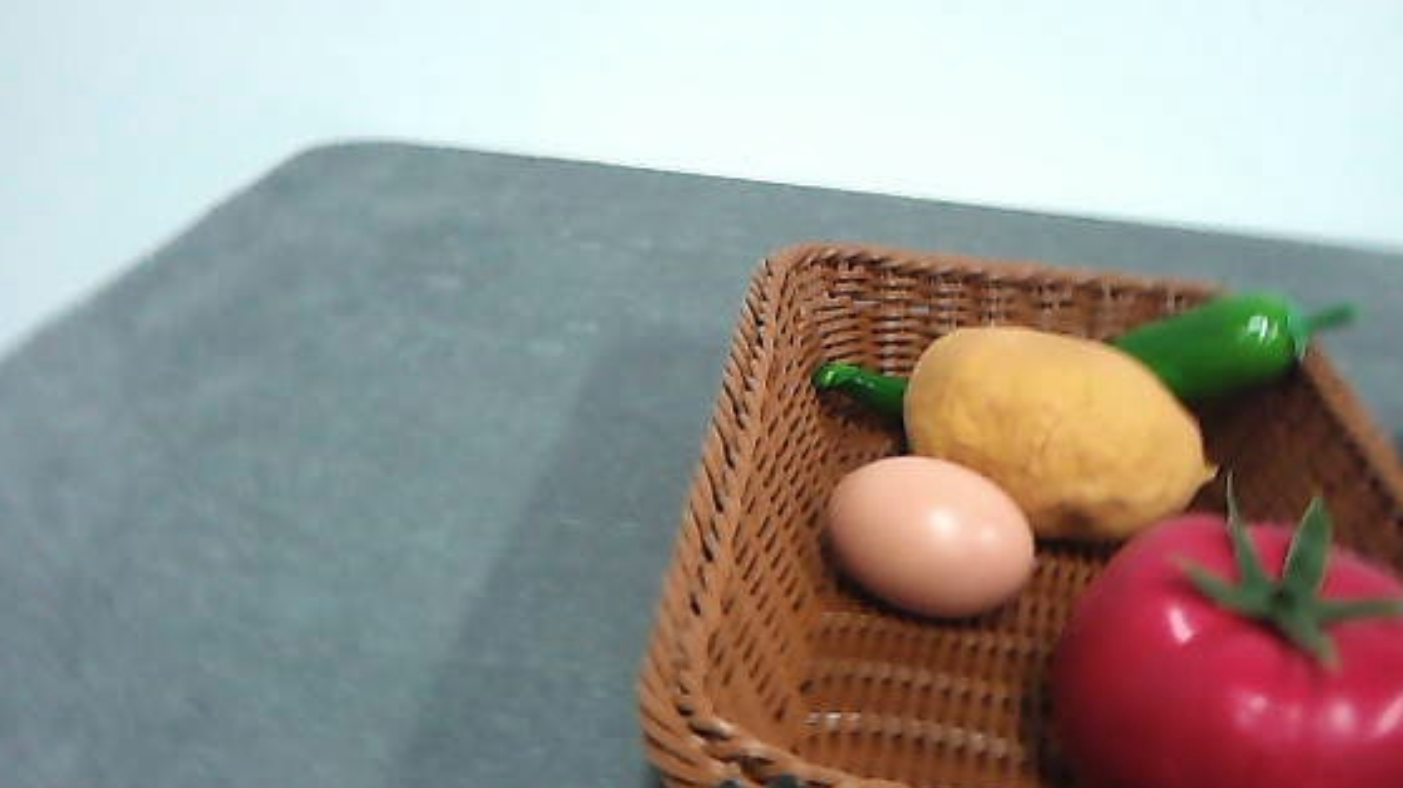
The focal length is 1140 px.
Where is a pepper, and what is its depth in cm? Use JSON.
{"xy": [1216, 345], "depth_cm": 37.8}
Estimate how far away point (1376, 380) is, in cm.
54.0
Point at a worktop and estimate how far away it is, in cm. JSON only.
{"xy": [314, 688], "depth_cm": 29.3}
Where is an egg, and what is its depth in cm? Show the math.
Position in the image: (929, 538)
Opposite edges: (824, 538), (1035, 538)
Apparent size = 1035 - 824 = 211 px
True size ≈ 5.8 cm
Distance = focal length * true size / apparent size = 1140 * 5.8 / 211 = 31.3 cm
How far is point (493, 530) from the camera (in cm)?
35.9
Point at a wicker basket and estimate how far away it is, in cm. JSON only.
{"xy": [766, 688], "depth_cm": 27.4}
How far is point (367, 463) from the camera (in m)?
0.384
